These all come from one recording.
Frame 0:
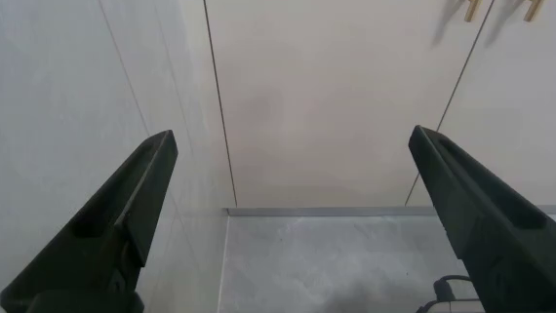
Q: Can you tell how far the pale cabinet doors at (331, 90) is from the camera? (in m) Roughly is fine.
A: 0.52 metres
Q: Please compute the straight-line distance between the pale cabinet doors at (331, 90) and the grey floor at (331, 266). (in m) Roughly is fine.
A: 0.44 metres
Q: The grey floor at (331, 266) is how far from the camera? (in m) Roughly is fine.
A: 0.76 metres
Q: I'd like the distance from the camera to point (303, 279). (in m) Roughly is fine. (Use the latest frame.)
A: 0.74 metres
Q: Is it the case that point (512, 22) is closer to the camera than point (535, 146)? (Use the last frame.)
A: yes
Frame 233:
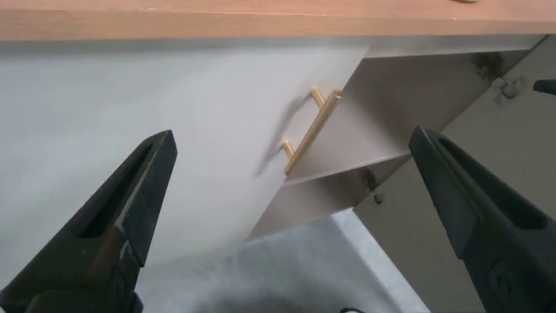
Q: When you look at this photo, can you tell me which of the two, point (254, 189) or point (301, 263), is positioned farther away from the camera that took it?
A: point (301, 263)
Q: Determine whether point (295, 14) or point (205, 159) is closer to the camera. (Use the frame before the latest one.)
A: point (295, 14)
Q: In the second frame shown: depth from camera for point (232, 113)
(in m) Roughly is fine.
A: 0.29 metres
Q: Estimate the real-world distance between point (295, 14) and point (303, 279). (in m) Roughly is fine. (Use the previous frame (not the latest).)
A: 0.57 metres
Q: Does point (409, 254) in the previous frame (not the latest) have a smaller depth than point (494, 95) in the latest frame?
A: no
